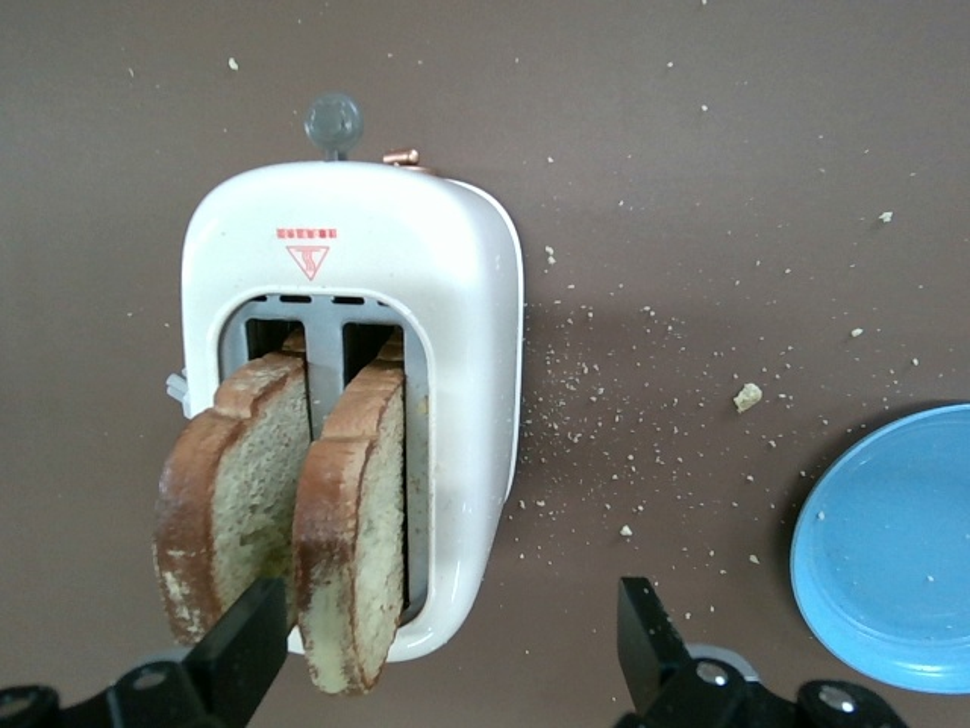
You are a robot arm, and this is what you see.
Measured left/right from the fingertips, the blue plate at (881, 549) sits 26.8 cm to the right.
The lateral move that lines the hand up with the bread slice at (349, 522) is 3.2 cm to the left.
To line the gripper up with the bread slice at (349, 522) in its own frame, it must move 1.6 cm up.
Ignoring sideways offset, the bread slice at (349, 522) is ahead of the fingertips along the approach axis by 1.3 cm.
